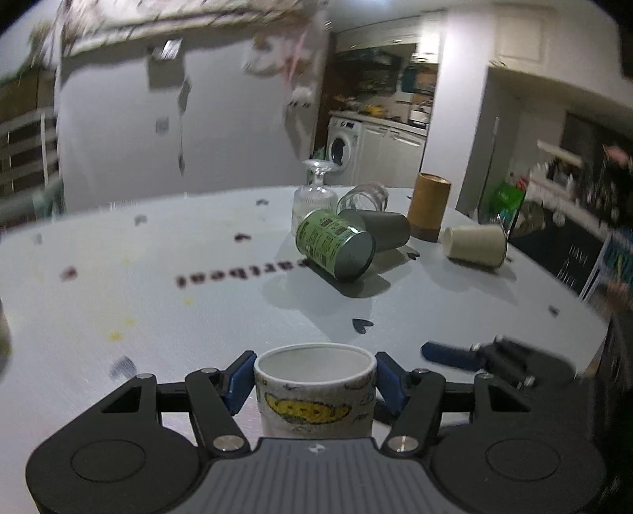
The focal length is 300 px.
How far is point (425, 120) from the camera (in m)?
1.80
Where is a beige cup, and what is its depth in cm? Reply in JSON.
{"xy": [475, 245], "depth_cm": 43.4}
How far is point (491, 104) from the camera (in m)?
1.31
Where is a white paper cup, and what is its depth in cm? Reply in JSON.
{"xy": [315, 390], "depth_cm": 10.4}
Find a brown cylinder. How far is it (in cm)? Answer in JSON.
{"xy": [429, 206], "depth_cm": 48.0}
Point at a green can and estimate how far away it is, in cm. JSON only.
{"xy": [336, 247], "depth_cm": 33.1}
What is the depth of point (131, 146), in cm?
87.6
